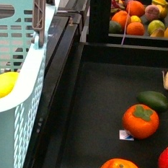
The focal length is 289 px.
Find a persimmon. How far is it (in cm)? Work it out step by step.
Pixel: (139, 120)
Opposite edges: (127, 108), (154, 133)
Span in pixels = sqrt((154 - 127)**2 + (133 - 108)**2) = 37 px
Real span ~ 8.5 cm
Distance from the camera = focal length * real span / span in pixels = 289 * 8.5 / 37 = 66.4 cm
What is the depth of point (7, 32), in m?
0.562
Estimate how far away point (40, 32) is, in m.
0.312
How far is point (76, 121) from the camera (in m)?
0.755
